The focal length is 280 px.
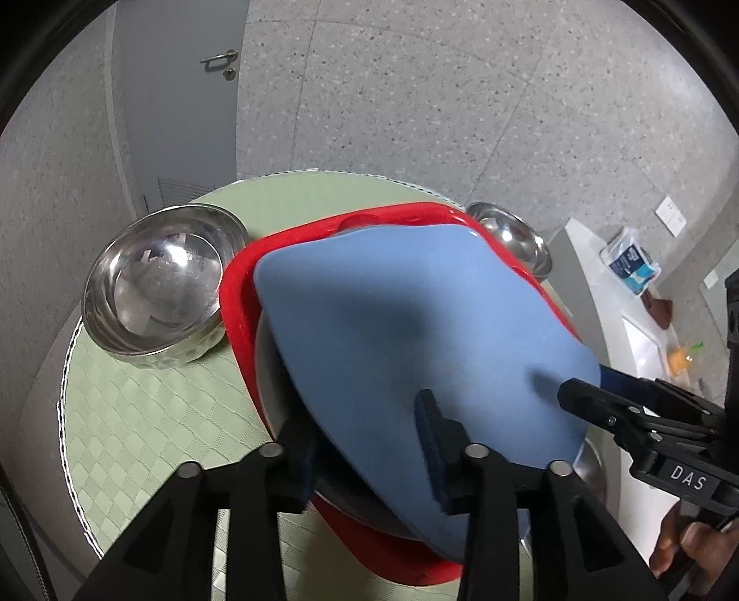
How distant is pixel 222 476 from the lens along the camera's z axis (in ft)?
0.212

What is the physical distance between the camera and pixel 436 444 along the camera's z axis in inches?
3.18

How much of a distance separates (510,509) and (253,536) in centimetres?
5.8

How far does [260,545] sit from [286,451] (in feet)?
0.114

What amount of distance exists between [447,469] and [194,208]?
309 mm

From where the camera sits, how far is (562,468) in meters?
0.060

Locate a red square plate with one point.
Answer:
[240, 296]

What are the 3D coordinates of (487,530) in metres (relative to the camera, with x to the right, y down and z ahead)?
(0.025, 0.047, 0.044)

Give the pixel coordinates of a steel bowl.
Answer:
(157, 287)

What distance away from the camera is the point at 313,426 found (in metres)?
0.091

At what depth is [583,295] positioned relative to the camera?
0.590 meters

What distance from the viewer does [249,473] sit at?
0.204ft

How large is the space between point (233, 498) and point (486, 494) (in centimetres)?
6.1

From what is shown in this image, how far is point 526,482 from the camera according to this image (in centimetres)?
6.2

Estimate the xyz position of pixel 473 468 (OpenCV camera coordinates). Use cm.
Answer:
(2.8, 4.3, 6.8)

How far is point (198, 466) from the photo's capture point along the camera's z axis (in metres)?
0.062

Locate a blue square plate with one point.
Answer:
(416, 333)
